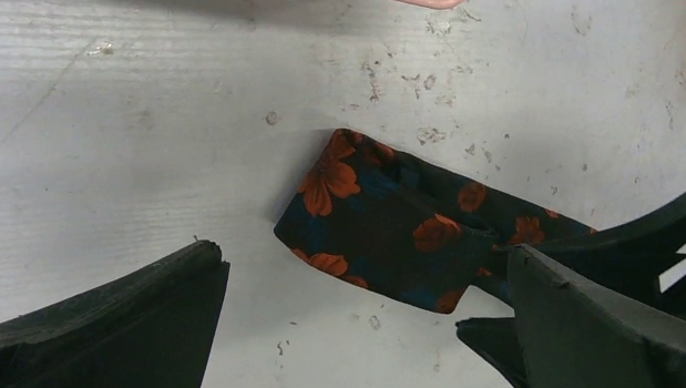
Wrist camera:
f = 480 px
Looking through the camera, pixel (426, 24) is about 0.276m away.
Between pixel (545, 185) and pixel (308, 172), the one closer to the camera is pixel (308, 172).
The range from the camera to pixel (244, 77) is 0.237m.
Of pixel (470, 116) and pixel (157, 54), the more distant from the viewpoint is pixel (470, 116).
Looking through the camera, pixel (683, 287) is about 0.219m away.
